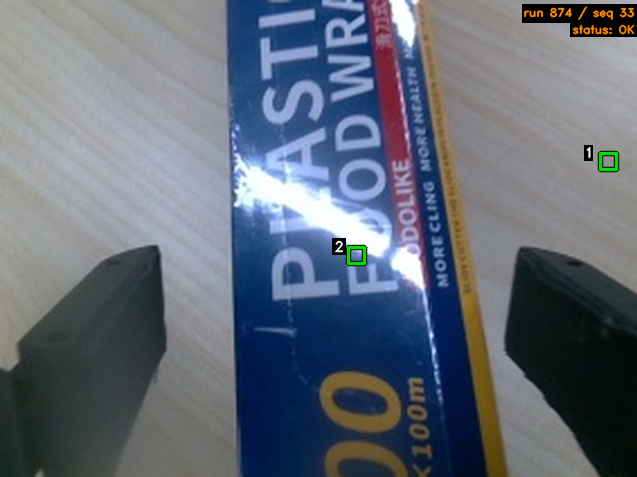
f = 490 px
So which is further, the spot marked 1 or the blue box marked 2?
The spot marked 1
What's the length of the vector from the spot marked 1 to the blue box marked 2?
112 millimetres
